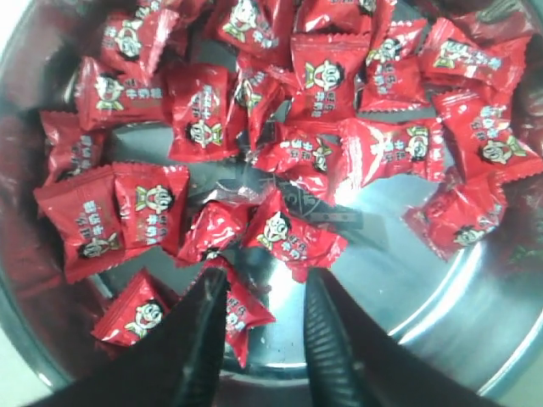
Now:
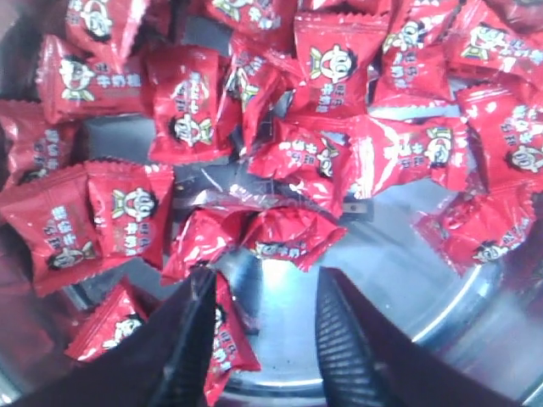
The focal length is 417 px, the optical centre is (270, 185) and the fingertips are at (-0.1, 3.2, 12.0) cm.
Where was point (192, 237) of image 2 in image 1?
[205, 226]
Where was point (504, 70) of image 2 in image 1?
[468, 76]
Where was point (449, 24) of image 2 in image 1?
[422, 40]
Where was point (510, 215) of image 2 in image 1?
[484, 202]
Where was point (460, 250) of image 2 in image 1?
[442, 235]
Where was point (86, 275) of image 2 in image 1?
[110, 264]
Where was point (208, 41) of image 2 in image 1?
[218, 60]
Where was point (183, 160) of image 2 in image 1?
[197, 160]
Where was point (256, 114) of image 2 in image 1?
[260, 117]
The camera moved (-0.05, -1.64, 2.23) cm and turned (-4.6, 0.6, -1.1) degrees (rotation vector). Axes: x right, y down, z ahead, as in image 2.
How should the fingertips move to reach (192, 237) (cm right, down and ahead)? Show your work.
Same point in image 1: (205, 226)
Lens distortion: small
With the camera's turn undone = (205, 226) rotated by (4.6, -0.6, 1.1) degrees = (200, 191)
Parallax in y = 191 - 237 = -46 px
Pixels from centre = 191 - 185 = 6 px
Depth = (focal length · move down - pixels from centre · move ahead) / parallax = (417 · (-1.64) - 6 · 2.23) / (-46) = (-683.88 - 13.38) / (-46) = -697.26 / (-46) = 15.2 cm
Right of the camera = (x - centre x) · depth / focal length = (192 - 270) · 15.2 / 417 = -2.8 cm
Down from the camera = (y - centre y) · depth / focal length = (237 - 185) · 15.2 / 417 = 1.9 cm
Offset = (right, down, depth) - fingertips = (-2.8, 1.9, 15.2) - (-0.1, 3.2, 12.0) = (-2.7, -1.3, 3.2) cm
Would closing now pinch that exact spot? no
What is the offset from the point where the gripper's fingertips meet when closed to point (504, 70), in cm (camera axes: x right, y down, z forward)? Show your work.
Same point in image 1: (468, 76)
Lens distortion: small
With the camera's turn undone = (468, 76) rotated by (4.6, -0.6, 1.1) degrees = (470, 44)
Parallax in x = 470 - 504 = -34 px
Pixels from centre = 470 - 270 = 200 px
Depth = (focal length · move right - pixels from centre · move ahead) / parallax = (417 · (-0.05) - 200 · 2.23) / (-34) = (-20.85 - 446) / (-34) = -466.85 / (-34) = 13.7 cm
Right of the camera = (x - centre x) · depth / focal length = (504 - 270) · 13.7 / 417 = 7.7 cm
Down from the camera = (y - centre y) · depth / focal length = (70 - 185) · 13.7 / 417 = -3.8 cm
Offset = (right, down, depth) - fingertips = (7.7, -3.8, 13.7) - (-0.1, 3.2, 12.0) = (7.8, -7.0, 1.7) cm
Would closing now pinch that exact spot? no
